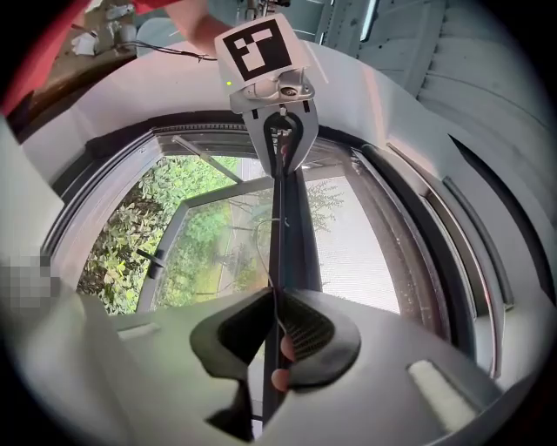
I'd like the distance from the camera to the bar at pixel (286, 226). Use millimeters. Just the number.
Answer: 141
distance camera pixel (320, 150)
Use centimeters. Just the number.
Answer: 38.9
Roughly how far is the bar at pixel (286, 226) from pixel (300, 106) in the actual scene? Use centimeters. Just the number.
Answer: 15.0
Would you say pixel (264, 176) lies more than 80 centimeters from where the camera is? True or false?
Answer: False
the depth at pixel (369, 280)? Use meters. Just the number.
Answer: 0.233
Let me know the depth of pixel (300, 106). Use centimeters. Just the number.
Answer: 13.2
